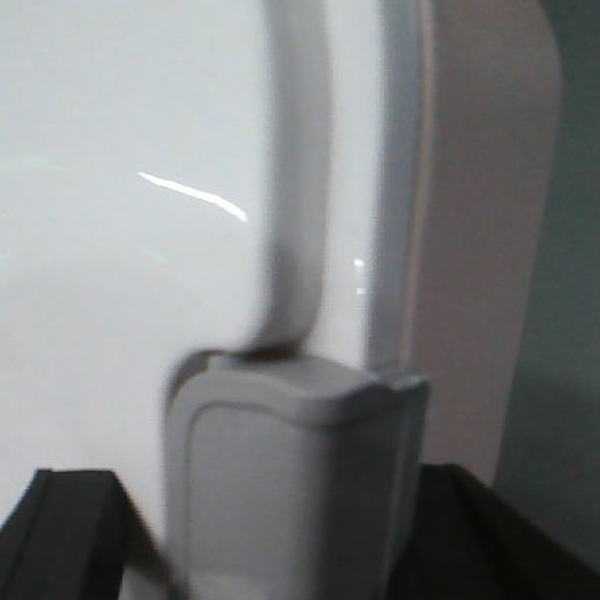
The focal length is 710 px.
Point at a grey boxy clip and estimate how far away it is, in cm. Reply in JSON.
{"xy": [292, 453], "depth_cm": 8.0}
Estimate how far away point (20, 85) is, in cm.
10.0
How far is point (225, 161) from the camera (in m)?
0.082
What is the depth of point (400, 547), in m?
0.088
